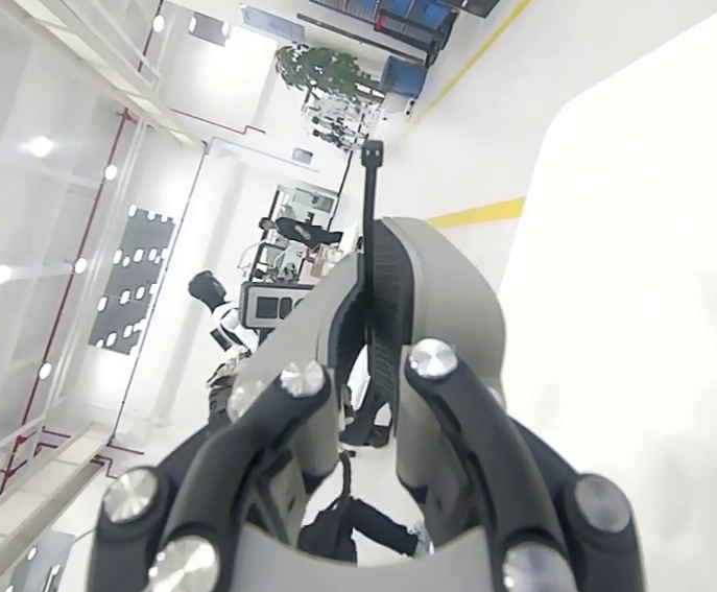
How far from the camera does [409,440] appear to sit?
0.306ft

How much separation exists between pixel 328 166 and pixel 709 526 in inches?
262.68

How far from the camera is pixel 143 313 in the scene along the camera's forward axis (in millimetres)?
6916

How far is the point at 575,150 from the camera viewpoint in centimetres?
50.6

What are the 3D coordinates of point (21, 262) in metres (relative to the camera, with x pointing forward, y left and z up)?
(5.824, 4.185, 0.451)

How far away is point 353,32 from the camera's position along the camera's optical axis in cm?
469.7

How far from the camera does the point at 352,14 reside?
462.1 centimetres

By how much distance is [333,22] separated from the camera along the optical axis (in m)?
4.593

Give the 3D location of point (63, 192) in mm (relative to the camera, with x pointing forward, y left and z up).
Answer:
(6039, 3873, 1388)

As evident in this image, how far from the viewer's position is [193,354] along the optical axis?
6960mm

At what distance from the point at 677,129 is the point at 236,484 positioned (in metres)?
0.436

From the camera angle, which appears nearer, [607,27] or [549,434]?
[549,434]

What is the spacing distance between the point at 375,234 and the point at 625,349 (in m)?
0.314

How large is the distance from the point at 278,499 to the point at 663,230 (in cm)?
37.8

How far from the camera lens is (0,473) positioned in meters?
6.466

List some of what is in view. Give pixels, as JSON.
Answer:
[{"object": "black zip tie", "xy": [371, 193]}]

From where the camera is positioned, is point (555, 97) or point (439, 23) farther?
point (439, 23)

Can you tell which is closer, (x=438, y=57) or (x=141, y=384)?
(x=438, y=57)
